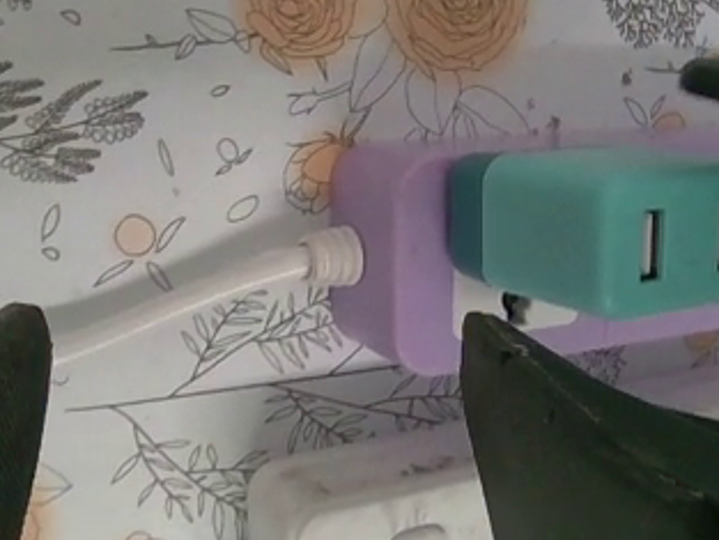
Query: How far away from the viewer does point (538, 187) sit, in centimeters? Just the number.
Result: 16.6
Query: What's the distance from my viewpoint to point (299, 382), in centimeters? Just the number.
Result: 22.2
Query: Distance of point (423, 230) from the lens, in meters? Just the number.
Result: 0.193
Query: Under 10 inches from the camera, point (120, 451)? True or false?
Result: True.
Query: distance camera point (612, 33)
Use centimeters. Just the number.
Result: 24.5
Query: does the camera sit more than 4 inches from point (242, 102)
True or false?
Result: True.
